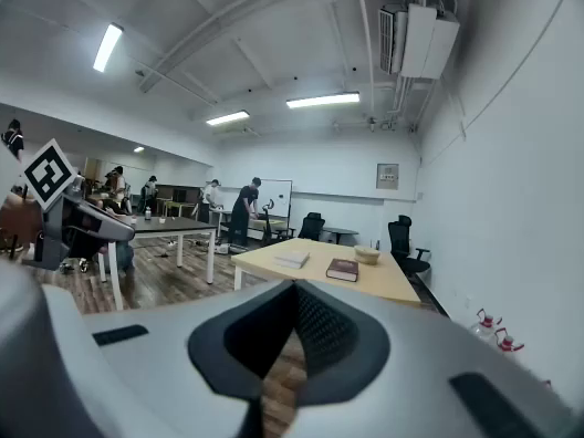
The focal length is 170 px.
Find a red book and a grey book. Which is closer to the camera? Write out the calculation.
Red book: pixel (342, 270), depth ≈ 78.9 cm
Grey book: pixel (293, 259), depth ≈ 90.7 cm
Comparison: 78.9 < 90.7
Closer to the camera: red book
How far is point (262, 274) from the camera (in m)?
0.83
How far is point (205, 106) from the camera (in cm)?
370.7
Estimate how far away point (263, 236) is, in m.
2.72
